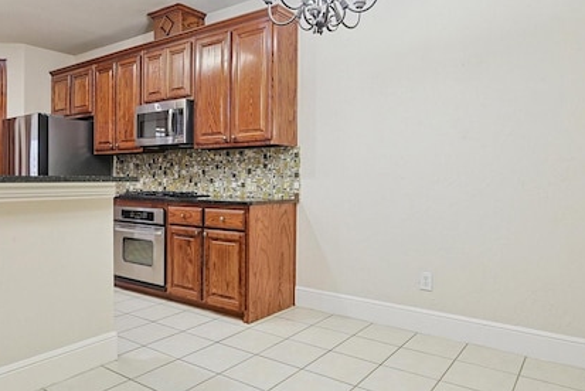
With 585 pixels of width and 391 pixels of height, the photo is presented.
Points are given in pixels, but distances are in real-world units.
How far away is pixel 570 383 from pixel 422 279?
935mm

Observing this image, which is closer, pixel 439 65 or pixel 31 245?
pixel 31 245

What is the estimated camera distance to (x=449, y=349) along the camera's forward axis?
2.80 m

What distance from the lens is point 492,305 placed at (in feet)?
9.28

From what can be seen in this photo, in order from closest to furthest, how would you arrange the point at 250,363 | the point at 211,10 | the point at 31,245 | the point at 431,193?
the point at 31,245 → the point at 250,363 → the point at 431,193 → the point at 211,10

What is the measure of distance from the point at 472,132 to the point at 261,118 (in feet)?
4.87

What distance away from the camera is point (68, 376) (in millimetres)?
2247

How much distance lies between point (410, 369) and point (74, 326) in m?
1.82

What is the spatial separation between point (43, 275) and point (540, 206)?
9.02 feet

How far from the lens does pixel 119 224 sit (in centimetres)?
398

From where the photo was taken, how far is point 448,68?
288 cm

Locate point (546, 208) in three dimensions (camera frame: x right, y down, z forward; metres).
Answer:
(1.45, 0.07, 2.63)

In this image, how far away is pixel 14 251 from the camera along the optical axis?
2.02 metres

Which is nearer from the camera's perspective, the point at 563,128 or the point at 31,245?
the point at 31,245

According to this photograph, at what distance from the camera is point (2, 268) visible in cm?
198

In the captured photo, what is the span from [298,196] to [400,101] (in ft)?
3.62

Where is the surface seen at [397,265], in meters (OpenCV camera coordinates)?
(0.73, 0.48, 3.16)

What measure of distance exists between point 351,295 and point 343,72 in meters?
1.68

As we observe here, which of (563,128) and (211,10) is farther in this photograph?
(211,10)

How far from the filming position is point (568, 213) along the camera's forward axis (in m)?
2.57

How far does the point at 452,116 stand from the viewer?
2.89 metres

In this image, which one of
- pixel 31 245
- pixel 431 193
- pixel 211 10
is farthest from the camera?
pixel 211 10

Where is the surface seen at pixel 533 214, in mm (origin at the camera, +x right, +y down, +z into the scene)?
(1401, 102, 2668)
